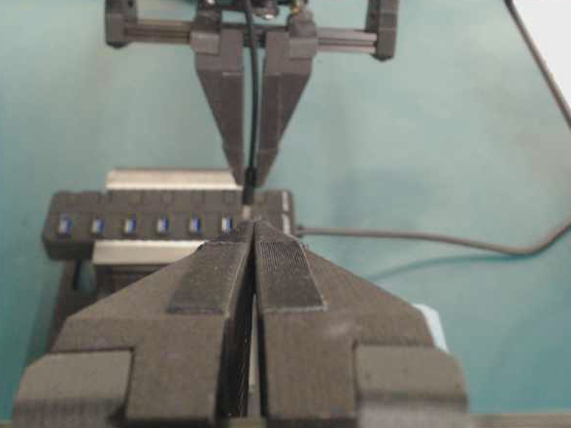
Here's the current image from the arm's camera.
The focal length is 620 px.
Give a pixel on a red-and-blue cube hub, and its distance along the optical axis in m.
I can't spot any red-and-blue cube hub.
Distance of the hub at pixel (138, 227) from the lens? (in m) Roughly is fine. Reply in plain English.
The image puts the hub at pixel (138, 227) at a depth of 0.38 m.
